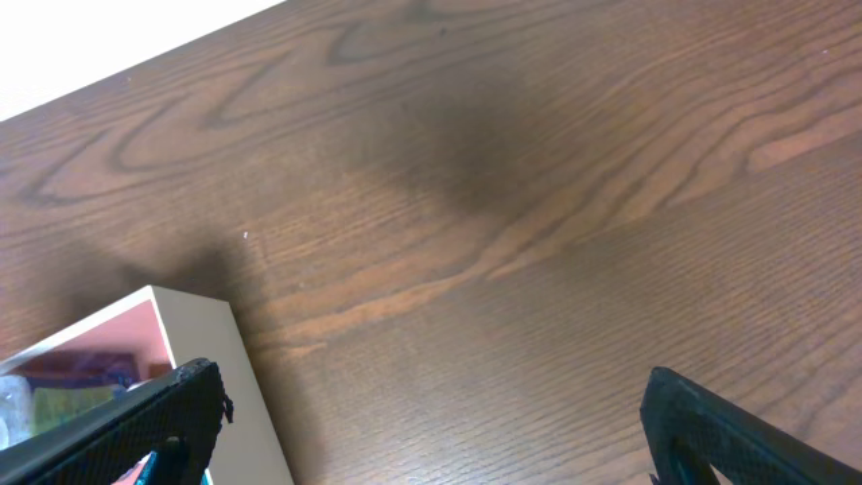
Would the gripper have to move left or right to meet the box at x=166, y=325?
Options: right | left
left
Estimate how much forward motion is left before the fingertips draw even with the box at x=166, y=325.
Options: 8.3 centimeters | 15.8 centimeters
15.8 centimeters
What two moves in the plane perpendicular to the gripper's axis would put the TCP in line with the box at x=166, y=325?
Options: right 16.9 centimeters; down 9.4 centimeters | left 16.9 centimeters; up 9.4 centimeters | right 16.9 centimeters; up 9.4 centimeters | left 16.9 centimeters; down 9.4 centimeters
left 16.9 centimeters; down 9.4 centimeters
